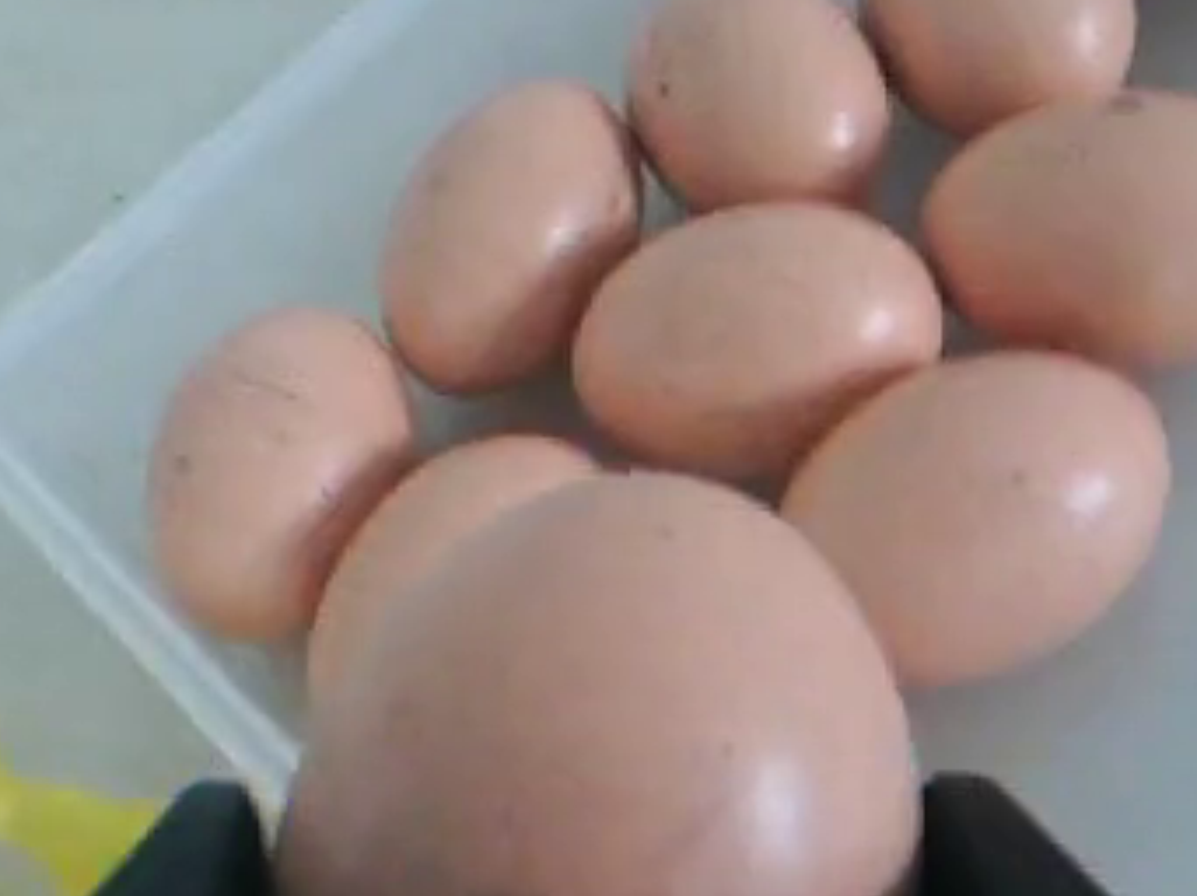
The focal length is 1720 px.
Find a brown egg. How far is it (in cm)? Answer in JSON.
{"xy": [988, 502], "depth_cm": 23.1}
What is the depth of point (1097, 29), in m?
0.273
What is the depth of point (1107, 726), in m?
0.258
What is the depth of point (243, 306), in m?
0.344
